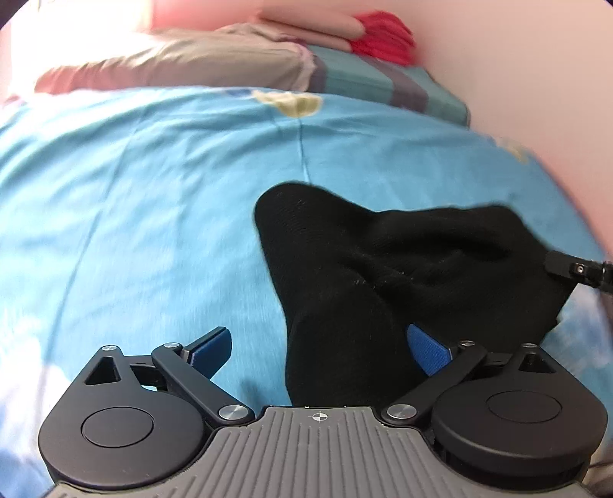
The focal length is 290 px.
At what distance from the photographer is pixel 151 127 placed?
0.953ft

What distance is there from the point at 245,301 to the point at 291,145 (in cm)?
21.9

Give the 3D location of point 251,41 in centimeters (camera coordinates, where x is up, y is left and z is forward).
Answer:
(74.4, 22.0, 75.4)

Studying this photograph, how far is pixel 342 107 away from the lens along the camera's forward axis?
16.44 inches

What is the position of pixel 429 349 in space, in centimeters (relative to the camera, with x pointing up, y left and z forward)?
(-3.9, -4.9, 11.3)

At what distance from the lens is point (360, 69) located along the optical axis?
833 mm

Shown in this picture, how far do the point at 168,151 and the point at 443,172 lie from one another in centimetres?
36.0

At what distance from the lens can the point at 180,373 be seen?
7.8cm

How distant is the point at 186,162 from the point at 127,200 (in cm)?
8.0

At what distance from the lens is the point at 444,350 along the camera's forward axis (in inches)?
3.98

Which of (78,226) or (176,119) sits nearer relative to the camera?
(78,226)

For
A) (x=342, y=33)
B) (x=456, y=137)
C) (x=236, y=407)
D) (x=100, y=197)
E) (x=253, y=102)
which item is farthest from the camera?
(x=342, y=33)

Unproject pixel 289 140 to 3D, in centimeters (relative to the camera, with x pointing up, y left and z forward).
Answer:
(14.6, 3.3, 33.0)

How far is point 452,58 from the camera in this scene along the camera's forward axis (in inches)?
38.35

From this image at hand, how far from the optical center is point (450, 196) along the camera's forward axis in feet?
1.081

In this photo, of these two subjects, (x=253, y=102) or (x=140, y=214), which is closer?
(x=140, y=214)

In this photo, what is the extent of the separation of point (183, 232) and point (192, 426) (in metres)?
0.180

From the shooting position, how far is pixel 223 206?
9.20 inches

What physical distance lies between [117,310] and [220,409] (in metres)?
0.136

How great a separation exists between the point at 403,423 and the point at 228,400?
0.046 metres

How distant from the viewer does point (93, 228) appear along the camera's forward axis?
7.34 inches

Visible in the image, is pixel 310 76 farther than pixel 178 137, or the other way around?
pixel 310 76

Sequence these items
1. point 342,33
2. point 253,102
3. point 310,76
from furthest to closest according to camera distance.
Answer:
1. point 342,33
2. point 310,76
3. point 253,102
